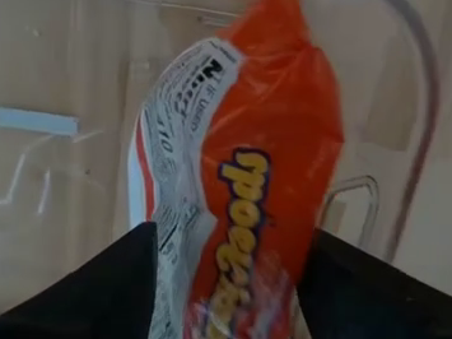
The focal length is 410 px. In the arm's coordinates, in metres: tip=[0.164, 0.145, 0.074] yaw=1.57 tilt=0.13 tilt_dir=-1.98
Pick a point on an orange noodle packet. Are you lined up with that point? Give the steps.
Orange noodle packet: pixel (229, 205)
Where the gripper would land: (233, 243)
Error right in the picture ≈ 0.000 m
Error up in the picture ≈ 0.017 m
Picture right, in the arm's axes = (cos(yaw), sin(yaw)) = (cos(1.57), sin(1.57)) = (0.001, 1.000)
Picture up, in the arm's axes = (-sin(yaw), cos(yaw)) = (-1.000, 0.001)
Move = error right · picture right + error up · picture up = 0.000 · (0.001, 1.000) + 0.017 · (-1.000, 0.001) = (-0.017, 0.000) m
Target = tip + move = (0.164, 0.145) + (-0.017, 0.000) = (0.147, 0.145) m
Length of the move = √((-0.017)² + 0.000²) = 0.017 m
Lined up (within 0.02 m)? 0.017 < 0.02, so yes
